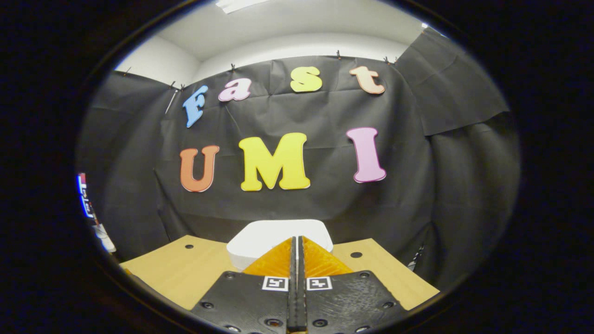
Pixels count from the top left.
**distance from camera to the spot at pixel 399,227? Write numbers in words.**
Sixty-three centimetres

**in the picture how much farther away the spot at pixel 215,115 is than the spot at pixel 338,279
Write numbers in words.**
Sixty-nine centimetres

**Is the spot at pixel 183,136 nearer to the point the photo was taken from than the spot at pixel 399,167?**
No

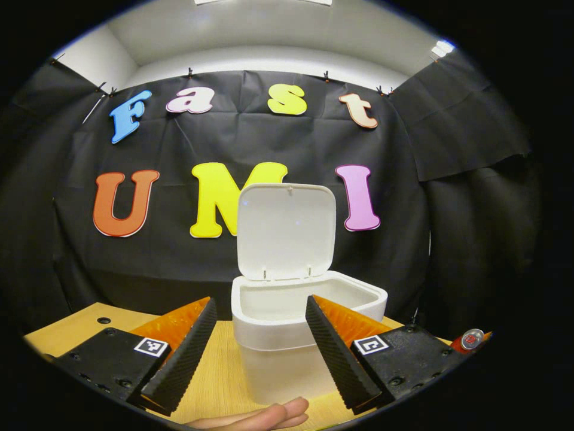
**distance from camera to the spot at pixel 404,245? Write numbers in words.**
Sixty-eight centimetres

**Is the spot at pixel 163,93 nearer to the point the photo was taken from than the spot at pixel 144,305?**
No

